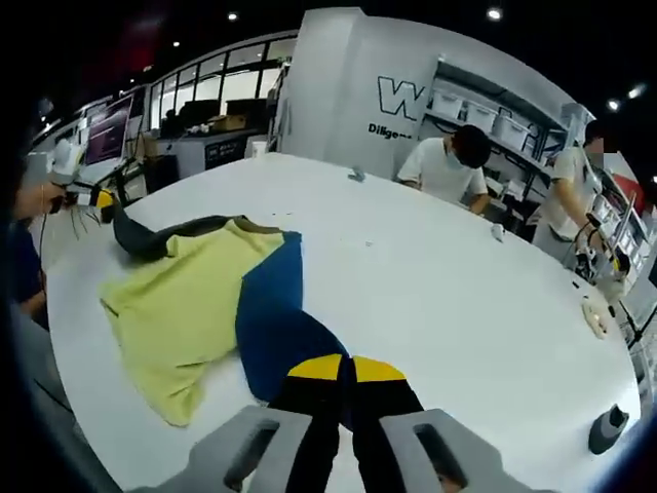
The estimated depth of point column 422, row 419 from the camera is 4.8 centimeters.
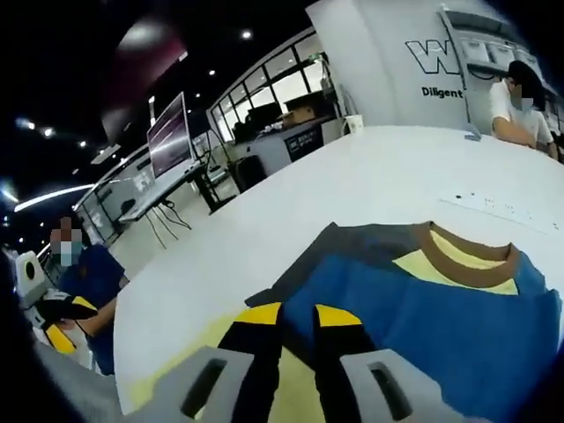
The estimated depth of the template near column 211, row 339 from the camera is 15.6 centimeters.
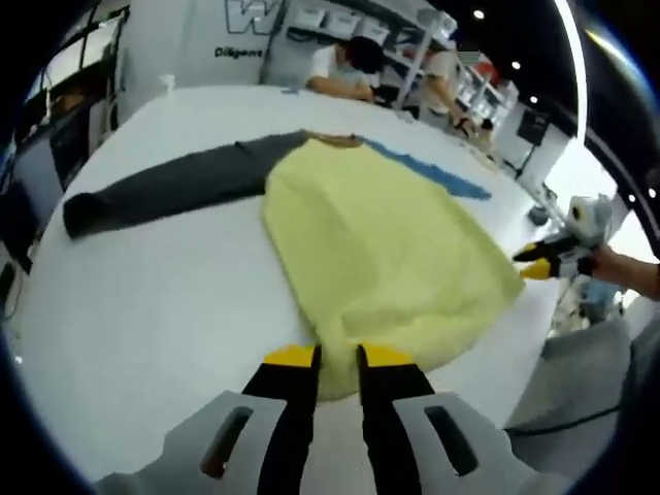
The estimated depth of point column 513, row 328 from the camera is 18.5 centimeters.
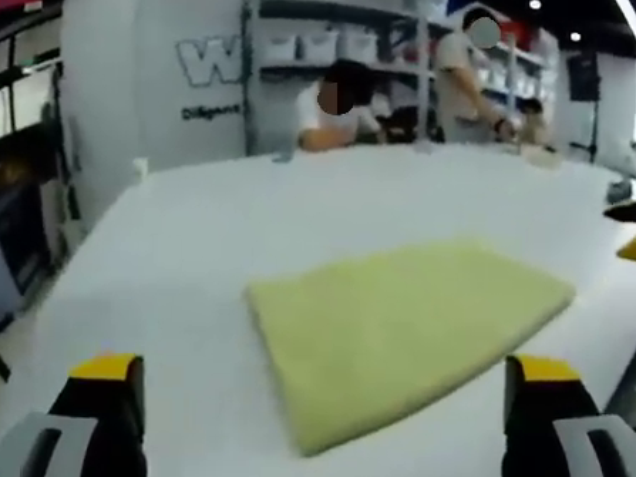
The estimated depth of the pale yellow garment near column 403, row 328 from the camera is 28.6 centimeters.
